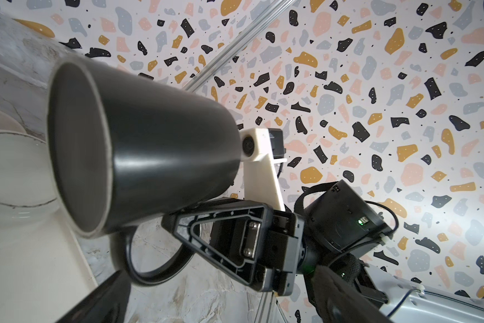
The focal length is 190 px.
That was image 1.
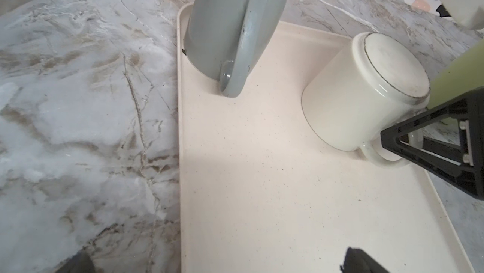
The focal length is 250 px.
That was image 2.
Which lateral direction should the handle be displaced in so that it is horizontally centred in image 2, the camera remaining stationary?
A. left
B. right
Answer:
A.
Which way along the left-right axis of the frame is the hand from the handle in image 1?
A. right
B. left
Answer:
A.
